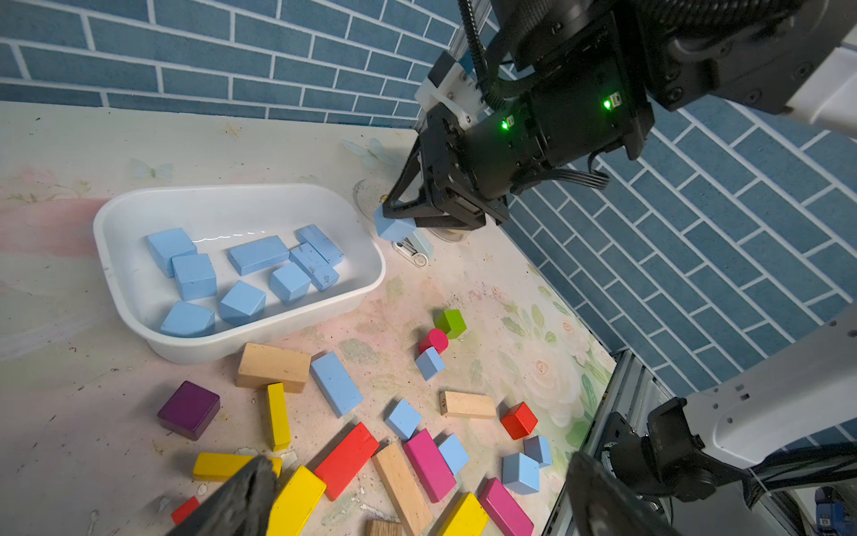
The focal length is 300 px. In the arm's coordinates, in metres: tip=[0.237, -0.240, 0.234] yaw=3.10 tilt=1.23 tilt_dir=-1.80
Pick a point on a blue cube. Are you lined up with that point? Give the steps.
Blue cube: at (194, 270)
Going straight down, the gripper lands at: (299, 521)
Gap right in the image ≈ -0.145 m
Gap up in the image ≈ 0.177 m
Image right, in the arm's axes = (cos(yaw), sin(yaw)) = (cos(3.10), sin(3.10)) = (-0.999, 0.042)
Image up, in the arm's axes = (-sin(yaw), cos(yaw)) = (-0.042, -0.999)
Move = gap right × image right + gap up × image up = -0.145 × (-0.999, 0.042) + 0.177 × (-0.042, -0.999) = (0.137, -0.183) m
Goal = tip + move = (0.237, -0.240) + (0.137, -0.183) = (0.374, -0.423) m
Distance to move = √(0.137² + (-0.183)²) = 0.229 m
Lined up (within 0.02 m)? 0.229 ≥ 0.02, so no
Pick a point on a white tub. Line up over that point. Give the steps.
White tub: at (227, 216)
Going straight down, the gripper lands at: (299, 521)
Gap right in the image ≈ -0.146 m
Gap up in the image ≈ 0.253 m
Image right, in the arm's axes = (cos(yaw), sin(yaw)) = (cos(3.10), sin(3.10)) = (-0.999, 0.042)
Image up, in the arm's axes = (-sin(yaw), cos(yaw)) = (-0.042, -0.999)
Move = gap right × image right + gap up × image up = -0.146 × (-0.999, 0.042) + 0.253 × (-0.042, -0.999) = (0.135, -0.259) m
Goal = tip + move = (0.237, -0.240) + (0.135, -0.259) = (0.372, -0.499) m
Distance to move = √(0.135² + (-0.259)²) = 0.292 m
Lined up to begin with (within 0.02 m)? 0.292 ≥ 0.02, so no
